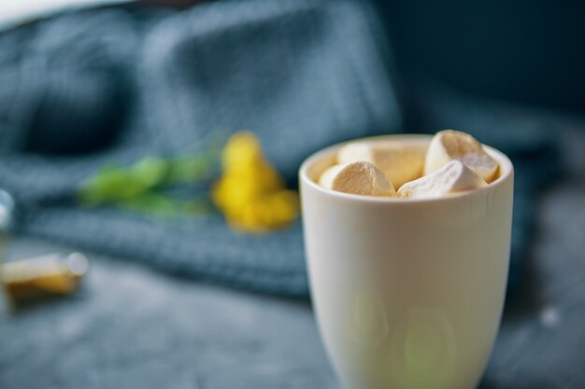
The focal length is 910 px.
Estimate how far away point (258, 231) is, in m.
0.53
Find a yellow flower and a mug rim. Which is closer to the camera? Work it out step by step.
Yellow flower: at (252, 188), depth ≈ 54.7 cm
Mug rim: at (378, 199), depth ≈ 32.4 cm
Compare the depths: 32.4 < 54.7
Answer: mug rim
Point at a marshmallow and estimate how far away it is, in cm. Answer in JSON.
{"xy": [443, 182], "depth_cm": 33.0}
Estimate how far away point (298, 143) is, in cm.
61.0
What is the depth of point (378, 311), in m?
0.34
